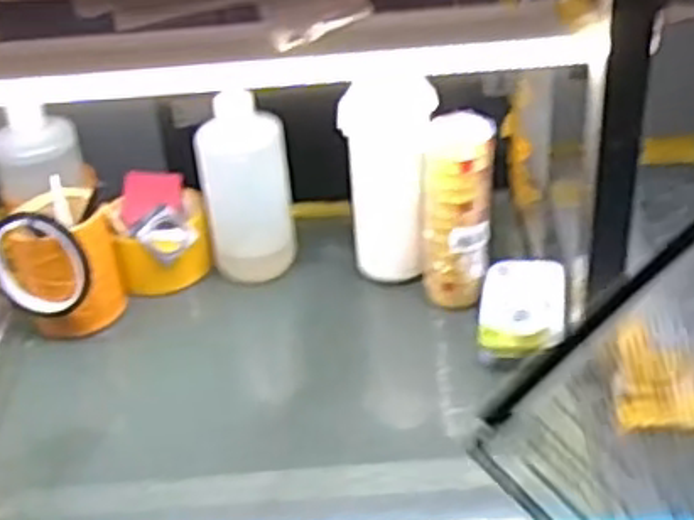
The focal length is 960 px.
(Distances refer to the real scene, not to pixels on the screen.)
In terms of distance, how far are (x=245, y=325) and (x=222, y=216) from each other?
0.10 metres

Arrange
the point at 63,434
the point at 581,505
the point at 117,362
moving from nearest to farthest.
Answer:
the point at 581,505
the point at 63,434
the point at 117,362

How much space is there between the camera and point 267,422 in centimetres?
74.6

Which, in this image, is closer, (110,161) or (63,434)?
(63,434)

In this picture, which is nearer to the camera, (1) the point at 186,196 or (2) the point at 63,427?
(2) the point at 63,427

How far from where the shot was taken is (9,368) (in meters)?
0.76

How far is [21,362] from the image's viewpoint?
2.503 feet

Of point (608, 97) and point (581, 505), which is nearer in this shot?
point (581, 505)

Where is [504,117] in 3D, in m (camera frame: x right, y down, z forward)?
(0.146, -0.132, 0.901)

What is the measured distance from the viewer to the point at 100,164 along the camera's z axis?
83.9cm

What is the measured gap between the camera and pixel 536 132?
2.975 ft

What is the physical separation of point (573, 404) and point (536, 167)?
60.2cm

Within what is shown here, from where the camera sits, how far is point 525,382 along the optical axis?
0.34 m

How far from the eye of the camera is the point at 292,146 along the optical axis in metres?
0.81

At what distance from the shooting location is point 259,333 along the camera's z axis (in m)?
0.86

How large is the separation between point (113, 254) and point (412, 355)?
280 mm

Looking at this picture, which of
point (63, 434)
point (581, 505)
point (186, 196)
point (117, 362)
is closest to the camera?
point (581, 505)

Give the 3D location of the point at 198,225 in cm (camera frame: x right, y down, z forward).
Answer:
(-13.2, -3.1, 85.2)

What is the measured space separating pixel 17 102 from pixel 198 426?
0.31 metres

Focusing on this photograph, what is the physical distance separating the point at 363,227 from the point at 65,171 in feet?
0.86

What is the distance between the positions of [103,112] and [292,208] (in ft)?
0.60

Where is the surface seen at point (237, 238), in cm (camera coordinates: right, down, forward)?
(-9.5, -1.8, 83.1)

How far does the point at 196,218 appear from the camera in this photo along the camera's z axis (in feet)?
2.80
